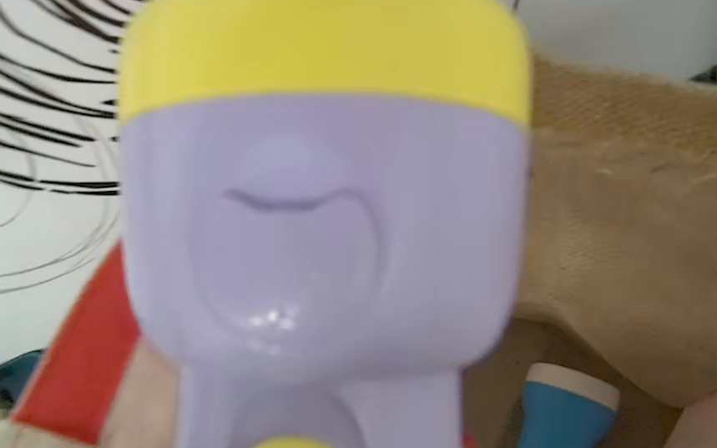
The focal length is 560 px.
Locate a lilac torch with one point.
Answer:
[324, 339]

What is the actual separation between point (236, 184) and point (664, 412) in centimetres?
31.1

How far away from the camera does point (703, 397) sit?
27.0 centimetres

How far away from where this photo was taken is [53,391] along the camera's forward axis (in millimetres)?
161

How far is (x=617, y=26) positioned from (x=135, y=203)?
36.7 cm

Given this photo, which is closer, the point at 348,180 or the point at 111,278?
the point at 348,180

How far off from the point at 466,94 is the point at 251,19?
2.4cm

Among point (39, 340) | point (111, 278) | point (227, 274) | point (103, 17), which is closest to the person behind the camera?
point (227, 274)

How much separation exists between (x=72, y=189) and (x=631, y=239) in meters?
0.30

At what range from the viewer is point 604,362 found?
32.1 centimetres

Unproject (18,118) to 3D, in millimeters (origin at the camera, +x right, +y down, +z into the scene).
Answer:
(-179, -51, 290)

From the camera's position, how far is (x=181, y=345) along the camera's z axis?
62 mm

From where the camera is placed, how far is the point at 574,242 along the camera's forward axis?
0.24 metres

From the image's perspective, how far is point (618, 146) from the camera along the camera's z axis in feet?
0.57

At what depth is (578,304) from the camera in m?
0.27

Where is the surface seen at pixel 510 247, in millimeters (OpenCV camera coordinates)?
(18, 3, 70)

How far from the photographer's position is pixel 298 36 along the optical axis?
0.197 feet

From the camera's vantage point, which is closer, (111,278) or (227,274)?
(227,274)
